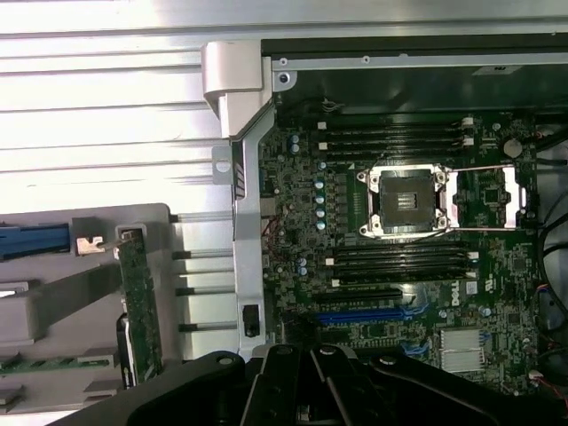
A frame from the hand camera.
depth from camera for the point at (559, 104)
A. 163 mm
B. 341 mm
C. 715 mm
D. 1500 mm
B.
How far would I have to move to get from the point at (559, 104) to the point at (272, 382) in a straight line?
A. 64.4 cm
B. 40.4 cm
B.
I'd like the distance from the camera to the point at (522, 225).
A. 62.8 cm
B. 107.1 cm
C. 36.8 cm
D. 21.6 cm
C.
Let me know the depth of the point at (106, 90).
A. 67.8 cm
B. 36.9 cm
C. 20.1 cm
B.
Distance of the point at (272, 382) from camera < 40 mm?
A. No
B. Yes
A.
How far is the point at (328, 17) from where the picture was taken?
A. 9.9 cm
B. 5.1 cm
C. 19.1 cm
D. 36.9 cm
D.
